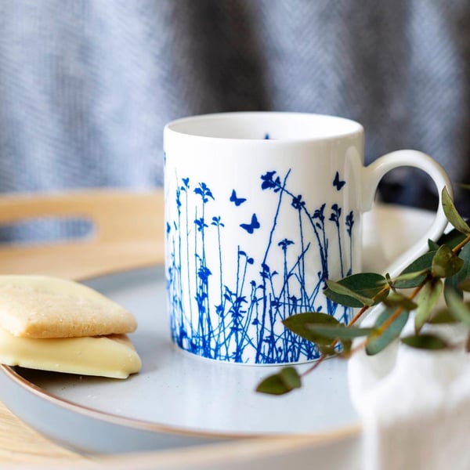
- What does the mug handle measure across? (Unit: inches) Number only.
= 1.5
- How long does the mug rim measure from end to end? (Unit: inches) Number only.
= 3.3
- Figure out whether the mug rim or the fine bone china mug at pixel [267, 227] is nearer the camera.
= fine bone china mug
- How far from the camera would you say the mug handle is? (Unit: inches) Number only.
= 16.6
